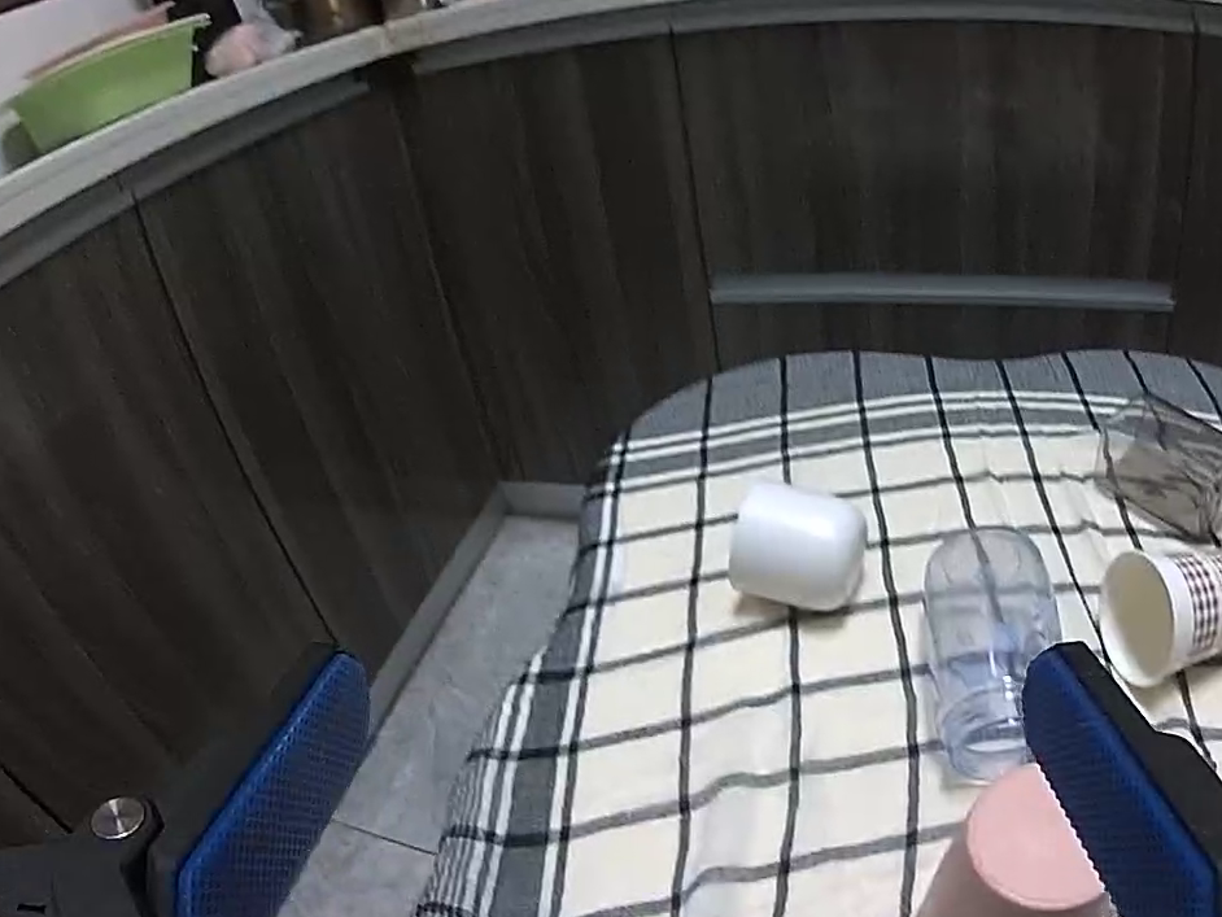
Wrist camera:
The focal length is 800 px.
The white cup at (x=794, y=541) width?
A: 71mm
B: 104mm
A: 71mm

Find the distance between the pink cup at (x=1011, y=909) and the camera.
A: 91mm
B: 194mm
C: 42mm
B: 194mm

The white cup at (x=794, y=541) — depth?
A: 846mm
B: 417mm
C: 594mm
B: 417mm

